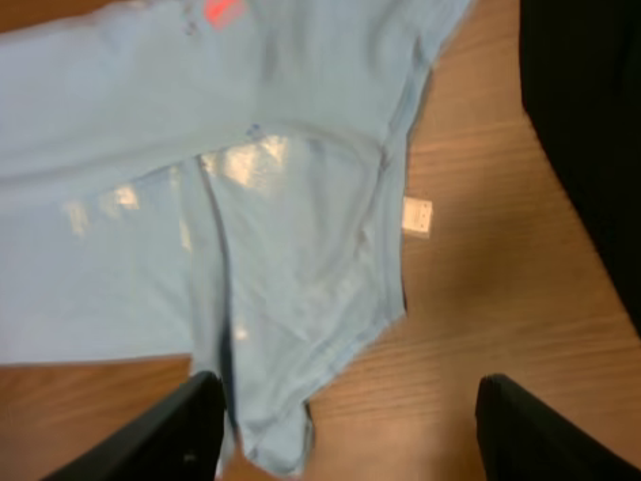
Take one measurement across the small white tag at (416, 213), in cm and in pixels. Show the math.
Real size ~ 2.9 cm
Edge pixels: (415, 235), (418, 200)
Size in pixels = sqrt((418 - 415)**2 + (235 - 200)**2) = 35 px
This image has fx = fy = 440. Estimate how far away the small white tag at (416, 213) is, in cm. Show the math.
Depth = focal length * real size / size in pixels = 440 * 2.9 / 35 = 36.5 cm
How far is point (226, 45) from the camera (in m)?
0.38
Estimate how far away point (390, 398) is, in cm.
39.7
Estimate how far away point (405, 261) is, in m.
0.38
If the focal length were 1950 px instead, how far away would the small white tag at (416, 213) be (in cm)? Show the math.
Depth = focal length * real size / size in pixels = 1950 * 2.9 / 35 = 161.6 cm
